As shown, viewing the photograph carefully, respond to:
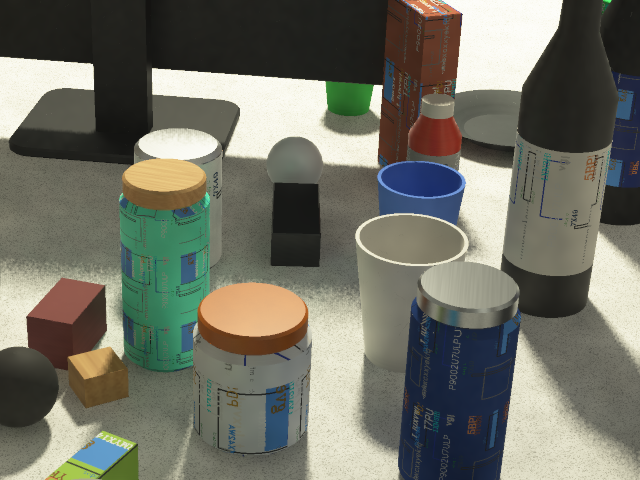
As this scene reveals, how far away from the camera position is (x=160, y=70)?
62.36 inches

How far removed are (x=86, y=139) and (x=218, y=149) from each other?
0.294 metres

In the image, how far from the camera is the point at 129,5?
1325 mm

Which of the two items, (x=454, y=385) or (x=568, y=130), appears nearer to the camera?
(x=454, y=385)

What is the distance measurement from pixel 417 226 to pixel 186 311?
0.194 meters

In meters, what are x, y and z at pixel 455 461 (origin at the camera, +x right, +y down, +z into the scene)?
(0.088, 0.144, 0.873)

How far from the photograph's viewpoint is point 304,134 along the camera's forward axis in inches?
56.42

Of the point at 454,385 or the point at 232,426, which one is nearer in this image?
the point at 454,385

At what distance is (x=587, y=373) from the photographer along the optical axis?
3.417 feet

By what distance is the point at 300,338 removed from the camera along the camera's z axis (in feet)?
2.965

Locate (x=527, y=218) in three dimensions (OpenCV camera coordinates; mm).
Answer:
(168, -17, 1082)

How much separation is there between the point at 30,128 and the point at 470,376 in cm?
70.6

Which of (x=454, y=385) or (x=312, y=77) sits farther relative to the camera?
(x=312, y=77)

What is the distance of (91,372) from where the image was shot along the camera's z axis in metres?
0.969

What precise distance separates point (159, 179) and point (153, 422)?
174 millimetres

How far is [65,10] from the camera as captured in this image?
4.468ft

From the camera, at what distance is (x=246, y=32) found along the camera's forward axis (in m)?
1.354
